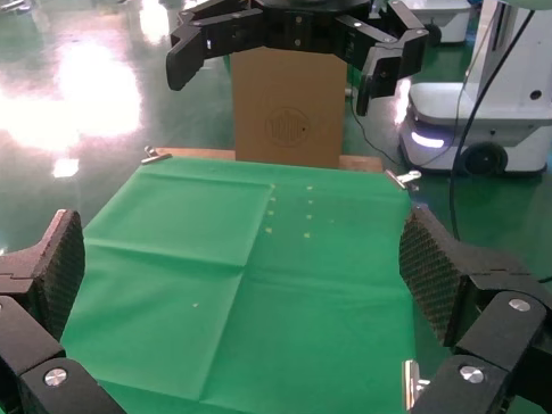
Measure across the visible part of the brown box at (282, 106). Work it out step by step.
Actual size: about 43.7 cm
Edges: (233, 102), (344, 112)
Size in pixels = sqrt((344 - 233)^2 + (112 - 102)^2) = 111 px
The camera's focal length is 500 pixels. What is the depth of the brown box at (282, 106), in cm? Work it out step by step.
Distance = focal length * actual size / size in pixels = 500 * 43.7 / 111 = 196.8 cm
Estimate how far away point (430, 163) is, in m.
2.50
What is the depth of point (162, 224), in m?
0.98
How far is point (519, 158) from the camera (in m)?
2.40
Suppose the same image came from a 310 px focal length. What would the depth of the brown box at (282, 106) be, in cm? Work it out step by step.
Distance = focal length * actual size / size in pixels = 310 * 43.7 / 111 = 122.0 cm
